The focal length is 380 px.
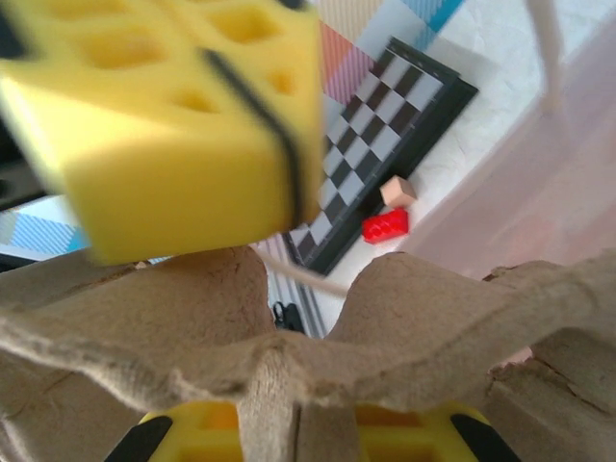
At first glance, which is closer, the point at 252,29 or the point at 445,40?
the point at 252,29

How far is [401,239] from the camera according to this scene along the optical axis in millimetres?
496

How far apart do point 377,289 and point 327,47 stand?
0.584 metres

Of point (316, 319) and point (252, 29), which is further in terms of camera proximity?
point (316, 319)

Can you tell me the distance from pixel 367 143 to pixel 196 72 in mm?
518

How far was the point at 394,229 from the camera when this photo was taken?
49.3 cm

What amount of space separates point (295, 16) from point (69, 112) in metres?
0.039

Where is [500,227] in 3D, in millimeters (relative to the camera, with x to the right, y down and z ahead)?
(206, -5, 394)

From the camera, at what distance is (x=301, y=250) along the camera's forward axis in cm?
60.6

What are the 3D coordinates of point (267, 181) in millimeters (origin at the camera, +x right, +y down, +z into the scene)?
(-5, -6, 47)

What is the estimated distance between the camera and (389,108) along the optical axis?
0.527 m

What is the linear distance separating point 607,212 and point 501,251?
0.093m

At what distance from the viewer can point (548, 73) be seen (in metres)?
0.397

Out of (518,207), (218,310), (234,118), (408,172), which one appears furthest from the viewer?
(408,172)

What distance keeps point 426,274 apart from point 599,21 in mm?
453

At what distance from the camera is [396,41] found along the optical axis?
0.556m

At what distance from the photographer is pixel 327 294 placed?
1.935 feet

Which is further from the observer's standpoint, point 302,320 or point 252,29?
point 302,320

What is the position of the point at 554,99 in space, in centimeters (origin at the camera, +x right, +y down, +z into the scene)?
(25.8, -13.6, 38.4)

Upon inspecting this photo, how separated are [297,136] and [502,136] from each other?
0.446 m

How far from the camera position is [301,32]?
0.061 metres

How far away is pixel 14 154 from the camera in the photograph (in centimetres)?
9.9

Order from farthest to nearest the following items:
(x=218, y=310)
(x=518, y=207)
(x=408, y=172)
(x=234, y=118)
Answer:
(x=408, y=172)
(x=518, y=207)
(x=218, y=310)
(x=234, y=118)
